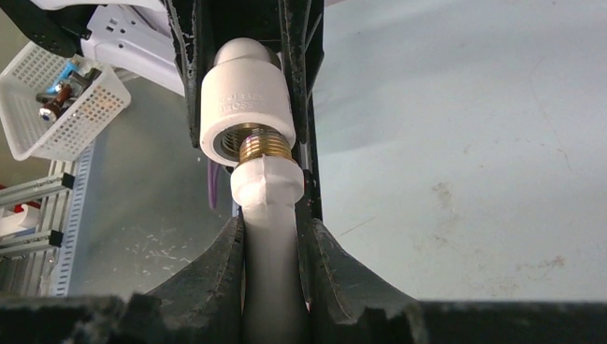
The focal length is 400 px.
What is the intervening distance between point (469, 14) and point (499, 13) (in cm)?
4.1

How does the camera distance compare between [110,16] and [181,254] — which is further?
[181,254]

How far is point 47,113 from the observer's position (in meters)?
0.83

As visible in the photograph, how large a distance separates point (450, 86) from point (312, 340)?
55.3 centimetres

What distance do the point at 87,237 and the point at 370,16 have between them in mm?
648

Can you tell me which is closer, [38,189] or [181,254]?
[181,254]

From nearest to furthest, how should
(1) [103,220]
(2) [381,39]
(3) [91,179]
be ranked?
(2) [381,39], (1) [103,220], (3) [91,179]

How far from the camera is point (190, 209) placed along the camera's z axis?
2.180 feet

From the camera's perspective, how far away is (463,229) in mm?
509

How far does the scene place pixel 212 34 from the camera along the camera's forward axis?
193mm

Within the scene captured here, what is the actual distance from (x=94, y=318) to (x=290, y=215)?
104mm

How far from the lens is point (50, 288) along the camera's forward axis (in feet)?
2.32

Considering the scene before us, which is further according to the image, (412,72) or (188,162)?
(188,162)

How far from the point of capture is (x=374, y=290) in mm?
82

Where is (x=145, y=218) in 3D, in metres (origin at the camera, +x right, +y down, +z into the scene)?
(-0.279, 0.081, 0.692)

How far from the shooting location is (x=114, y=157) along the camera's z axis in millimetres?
784

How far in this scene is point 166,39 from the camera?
0.49 m

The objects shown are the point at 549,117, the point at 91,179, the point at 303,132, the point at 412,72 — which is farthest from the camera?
the point at 91,179

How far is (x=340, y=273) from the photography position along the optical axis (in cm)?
9.2

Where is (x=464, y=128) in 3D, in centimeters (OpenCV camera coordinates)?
(21.8, -5.9, 56.1)

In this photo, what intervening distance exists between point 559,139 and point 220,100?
0.50m

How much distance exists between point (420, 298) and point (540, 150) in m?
0.24

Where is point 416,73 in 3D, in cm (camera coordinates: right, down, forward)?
(17.0, -14.9, 62.2)
